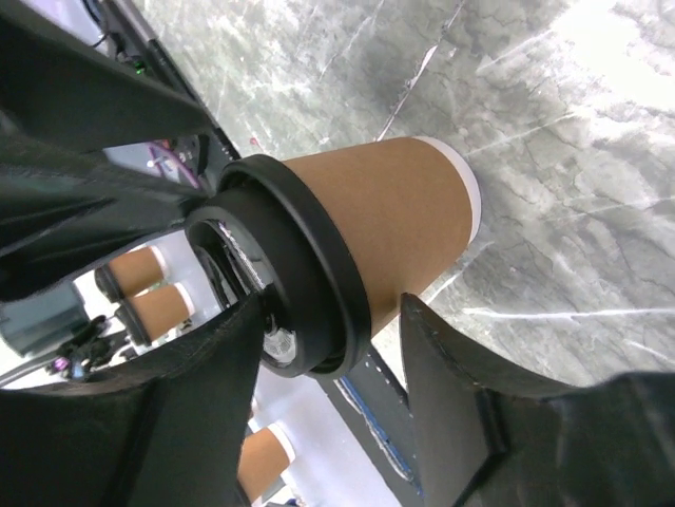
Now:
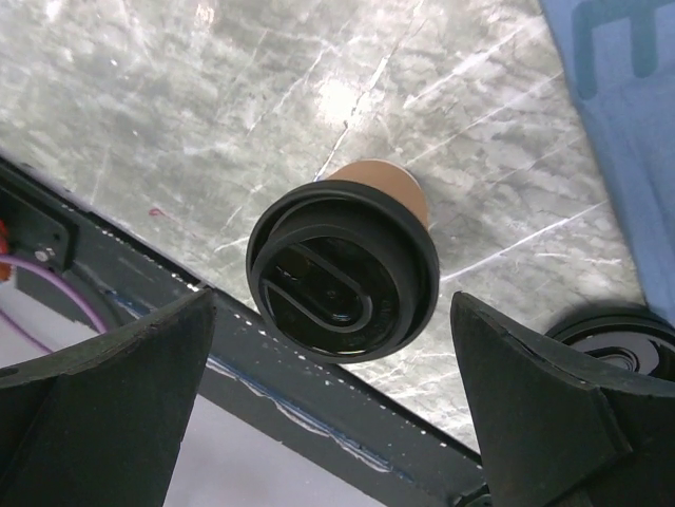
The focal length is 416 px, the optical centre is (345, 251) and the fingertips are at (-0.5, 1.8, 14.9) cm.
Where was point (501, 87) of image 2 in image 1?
[623, 62]
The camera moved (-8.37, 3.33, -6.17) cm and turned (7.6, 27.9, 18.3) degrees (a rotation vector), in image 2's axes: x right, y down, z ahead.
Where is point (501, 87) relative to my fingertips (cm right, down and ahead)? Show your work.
In image 1: (623, 62)
Lens distortion: small
Without the rotation = (623, 62) rotated by (-7.6, -27.9, -18.3) degrees = (335, 112)
Disparity in x = 335 − 501 = -166 px
Pixels from centre = 335 − 345 = -10 px
Depth = (focal length × move right − pixels from centre × move ahead) / disparity = (416 × (-8.37) − (-10) × (-6.17)) / (-166) = (-3481.92 − 61.7) / (-166) = -3543.62 / (-166) = 21.3 cm
Right of the camera ≈ 8.1 cm
Down from the camera ≈ -8.5 cm
From the fingertips = (right, down, depth) − fingertips = (8.1, -8.5, 21.3) − (-0.5, 1.8, 14.9) = (8.6, -10.3, 6.4) cm
Would closing now pinch that exact spot? no
